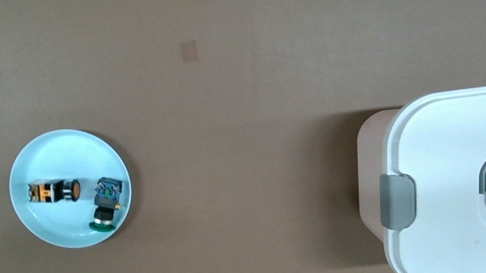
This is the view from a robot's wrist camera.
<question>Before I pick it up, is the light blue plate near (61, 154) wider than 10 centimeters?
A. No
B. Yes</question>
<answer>B</answer>
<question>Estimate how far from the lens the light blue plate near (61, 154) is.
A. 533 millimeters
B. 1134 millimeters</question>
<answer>A</answer>
